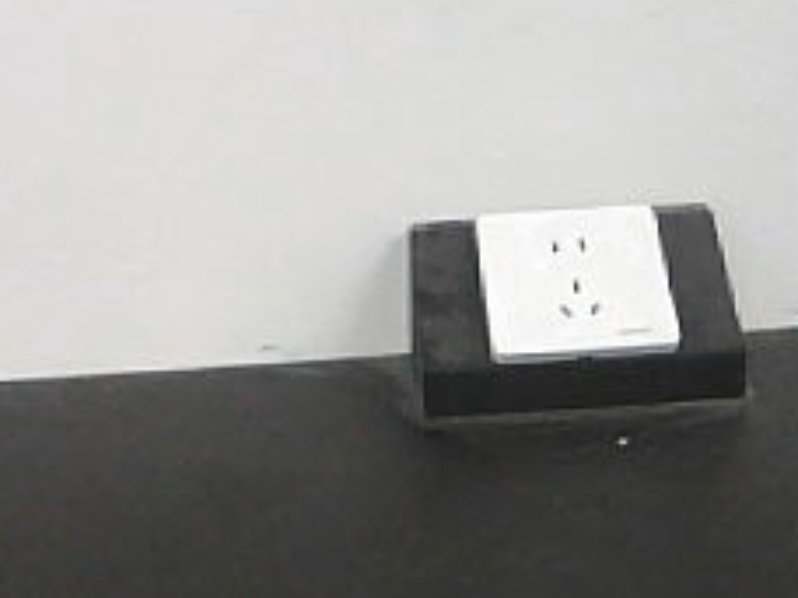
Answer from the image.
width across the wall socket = 8.4 cm.
